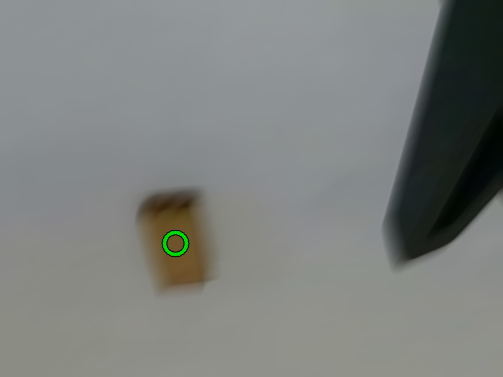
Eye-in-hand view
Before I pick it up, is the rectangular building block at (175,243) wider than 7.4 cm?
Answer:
No
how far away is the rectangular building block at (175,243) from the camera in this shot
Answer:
About 39.9 cm.
